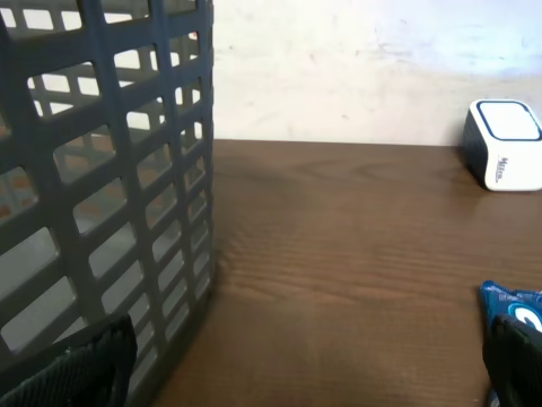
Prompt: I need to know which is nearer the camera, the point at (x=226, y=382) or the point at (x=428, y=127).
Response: the point at (x=226, y=382)

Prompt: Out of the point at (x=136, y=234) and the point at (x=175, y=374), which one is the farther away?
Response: the point at (x=175, y=374)

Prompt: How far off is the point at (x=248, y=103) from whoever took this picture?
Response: 59.9cm

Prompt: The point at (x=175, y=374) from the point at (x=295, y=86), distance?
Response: 44.4cm

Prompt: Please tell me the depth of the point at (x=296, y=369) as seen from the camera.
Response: 26.4cm

